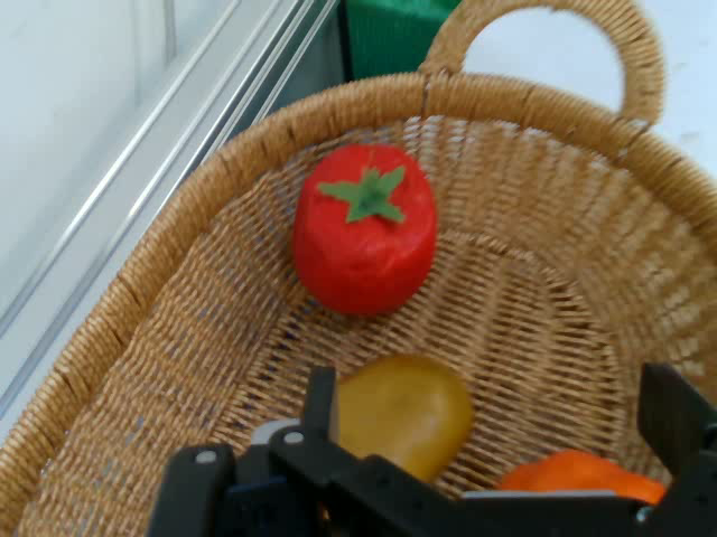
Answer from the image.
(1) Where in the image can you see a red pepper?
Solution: [363, 226]
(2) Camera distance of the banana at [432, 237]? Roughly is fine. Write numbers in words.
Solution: not in this picture
